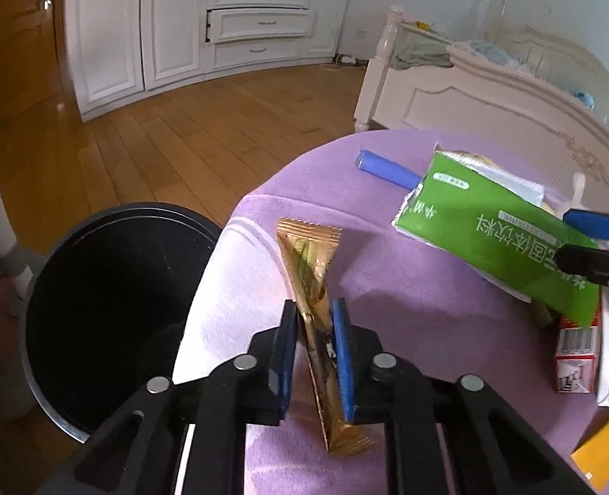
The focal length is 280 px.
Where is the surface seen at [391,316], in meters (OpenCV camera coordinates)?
(0.048, 0.038, 0.149)

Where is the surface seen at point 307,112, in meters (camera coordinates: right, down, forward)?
(0.014, -0.741, 1.449)

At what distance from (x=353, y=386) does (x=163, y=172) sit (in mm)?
1131

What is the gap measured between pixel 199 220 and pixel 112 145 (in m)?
1.212

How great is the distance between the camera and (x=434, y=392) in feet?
0.218

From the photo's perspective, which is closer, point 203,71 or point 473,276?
point 473,276

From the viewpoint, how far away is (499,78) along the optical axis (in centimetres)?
69.0

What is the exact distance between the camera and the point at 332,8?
1.789 meters

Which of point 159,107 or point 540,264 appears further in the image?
point 159,107

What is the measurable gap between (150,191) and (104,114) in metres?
0.943

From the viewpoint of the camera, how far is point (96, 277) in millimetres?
299

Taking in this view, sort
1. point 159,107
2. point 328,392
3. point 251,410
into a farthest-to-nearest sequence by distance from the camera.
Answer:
1. point 159,107
2. point 328,392
3. point 251,410

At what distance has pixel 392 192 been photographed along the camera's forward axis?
0.711 ft

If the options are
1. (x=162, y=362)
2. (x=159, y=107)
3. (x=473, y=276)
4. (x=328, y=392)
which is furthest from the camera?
(x=159, y=107)

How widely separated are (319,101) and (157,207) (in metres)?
1.555

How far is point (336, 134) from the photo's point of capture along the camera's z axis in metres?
1.343

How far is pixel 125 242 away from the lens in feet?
1.034

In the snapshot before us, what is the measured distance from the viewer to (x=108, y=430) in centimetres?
4.6

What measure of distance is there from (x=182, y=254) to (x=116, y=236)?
9.2 centimetres

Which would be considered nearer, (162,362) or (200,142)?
(162,362)

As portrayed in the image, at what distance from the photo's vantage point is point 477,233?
14.5 cm

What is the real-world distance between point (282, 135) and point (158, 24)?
1.078m

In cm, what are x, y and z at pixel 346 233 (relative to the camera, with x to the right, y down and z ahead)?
(2.6, -0.9, 17.8)
